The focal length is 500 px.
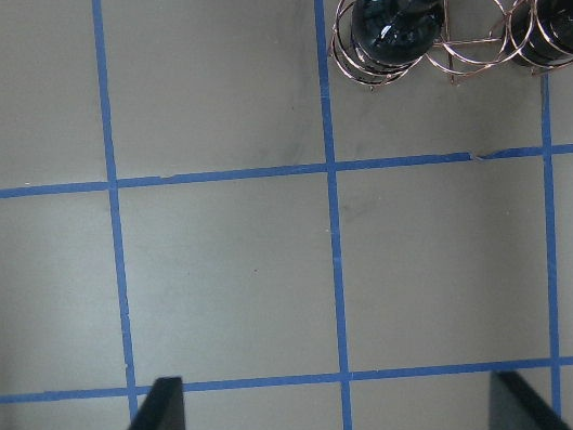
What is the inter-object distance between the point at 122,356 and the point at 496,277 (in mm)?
432

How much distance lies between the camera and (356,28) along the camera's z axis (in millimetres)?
393

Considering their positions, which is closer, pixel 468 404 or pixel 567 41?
pixel 567 41

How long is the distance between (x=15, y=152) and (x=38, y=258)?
0.399 feet

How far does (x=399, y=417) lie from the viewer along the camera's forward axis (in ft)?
1.891

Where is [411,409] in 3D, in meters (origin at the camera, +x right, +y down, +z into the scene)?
(0.142, 0.222, 0.575)

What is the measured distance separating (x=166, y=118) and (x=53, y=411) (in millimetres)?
363

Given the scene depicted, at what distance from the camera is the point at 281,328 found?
0.572 m

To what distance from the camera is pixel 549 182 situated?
1.777 feet

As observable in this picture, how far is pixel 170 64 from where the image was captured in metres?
0.546

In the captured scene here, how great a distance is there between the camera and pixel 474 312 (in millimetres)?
560

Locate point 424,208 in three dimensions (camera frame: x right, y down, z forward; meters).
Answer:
(0.152, -0.007, 0.551)

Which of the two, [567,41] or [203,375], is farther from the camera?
[203,375]

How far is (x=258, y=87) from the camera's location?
0.545m

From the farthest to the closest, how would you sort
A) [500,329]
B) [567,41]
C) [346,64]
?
[500,329] > [346,64] > [567,41]

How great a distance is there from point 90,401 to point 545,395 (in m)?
0.520

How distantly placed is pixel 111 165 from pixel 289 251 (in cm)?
22.1

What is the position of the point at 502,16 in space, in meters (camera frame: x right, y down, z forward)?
(0.232, -0.213, 0.523)

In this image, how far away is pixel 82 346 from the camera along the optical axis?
0.584m

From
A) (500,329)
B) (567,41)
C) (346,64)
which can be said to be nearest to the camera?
(567,41)

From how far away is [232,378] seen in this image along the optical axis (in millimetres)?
580

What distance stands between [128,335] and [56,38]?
340 mm

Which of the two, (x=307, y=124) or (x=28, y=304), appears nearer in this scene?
(x=307, y=124)
